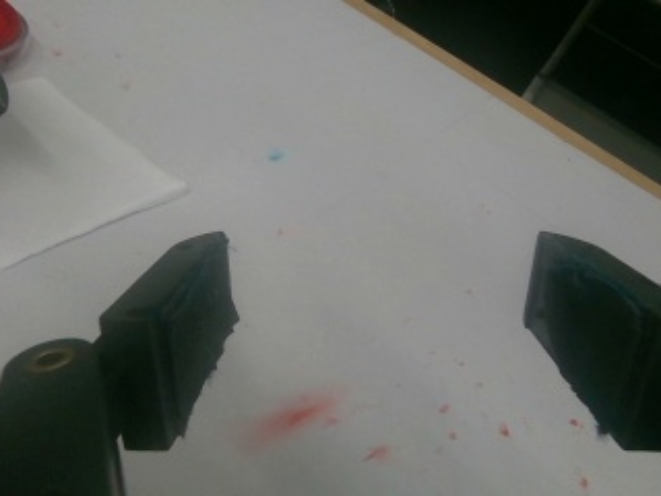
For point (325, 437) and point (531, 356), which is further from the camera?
point (531, 356)

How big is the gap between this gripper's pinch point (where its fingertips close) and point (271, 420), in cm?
7.6

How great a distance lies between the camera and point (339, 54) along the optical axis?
37.9 centimetres

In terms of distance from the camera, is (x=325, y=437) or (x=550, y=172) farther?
(x=550, y=172)

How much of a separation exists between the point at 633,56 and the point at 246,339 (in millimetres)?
1649

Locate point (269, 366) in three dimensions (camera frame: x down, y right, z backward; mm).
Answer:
(45, -23, -169)

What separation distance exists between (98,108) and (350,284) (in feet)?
0.53

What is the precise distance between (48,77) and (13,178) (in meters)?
0.08

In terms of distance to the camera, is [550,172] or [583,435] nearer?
[583,435]

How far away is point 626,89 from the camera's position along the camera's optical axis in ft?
4.57

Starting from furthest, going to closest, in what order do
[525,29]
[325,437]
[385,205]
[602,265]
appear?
[525,29] → [385,205] → [325,437] → [602,265]

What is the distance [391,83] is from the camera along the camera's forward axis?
0.37 meters

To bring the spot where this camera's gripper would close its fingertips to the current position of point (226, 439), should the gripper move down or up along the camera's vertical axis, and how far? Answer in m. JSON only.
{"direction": "down", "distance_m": 0.056}

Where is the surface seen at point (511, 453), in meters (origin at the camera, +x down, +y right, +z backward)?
(0.082, 0.072, -0.175)

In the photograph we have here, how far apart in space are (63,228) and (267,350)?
0.316 feet

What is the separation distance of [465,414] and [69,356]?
157mm

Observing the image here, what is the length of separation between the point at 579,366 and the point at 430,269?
0.15 meters

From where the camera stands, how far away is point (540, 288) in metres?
0.09

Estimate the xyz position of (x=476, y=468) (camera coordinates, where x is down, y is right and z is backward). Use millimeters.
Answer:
(83, 55, -166)

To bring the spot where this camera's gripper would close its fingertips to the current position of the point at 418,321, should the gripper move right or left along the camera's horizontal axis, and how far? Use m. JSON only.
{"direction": "right", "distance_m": 0.029}

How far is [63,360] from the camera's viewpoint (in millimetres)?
64

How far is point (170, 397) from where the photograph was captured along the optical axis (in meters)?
0.07

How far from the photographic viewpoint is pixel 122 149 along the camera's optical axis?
223 millimetres

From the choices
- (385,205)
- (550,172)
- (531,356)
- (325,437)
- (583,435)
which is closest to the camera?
(325,437)

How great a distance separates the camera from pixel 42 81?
0.785ft

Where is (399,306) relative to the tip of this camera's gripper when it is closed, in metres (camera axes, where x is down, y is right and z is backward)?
(0.021, 0.020, -0.098)

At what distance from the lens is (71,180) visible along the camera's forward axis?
0.657ft
